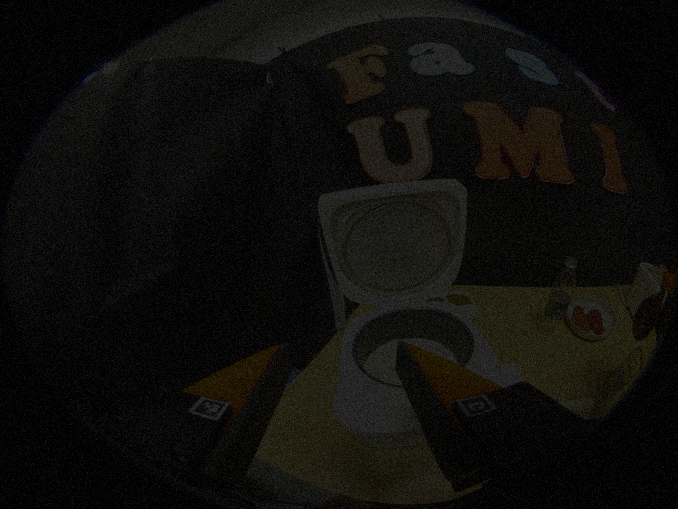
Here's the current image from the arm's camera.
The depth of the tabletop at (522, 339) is 37.2 centimetres.
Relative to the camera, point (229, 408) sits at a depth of 6.2 centimetres.
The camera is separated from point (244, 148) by 74.4 centimetres.
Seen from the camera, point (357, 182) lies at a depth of 93.1 centimetres.
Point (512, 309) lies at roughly 49.4 centimetres from the camera.
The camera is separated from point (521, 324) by 42.4 centimetres.
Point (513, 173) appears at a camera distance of 52.3 centimetres.
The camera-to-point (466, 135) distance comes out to 56.3 centimetres.
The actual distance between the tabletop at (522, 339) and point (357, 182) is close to 89.2 centimetres.
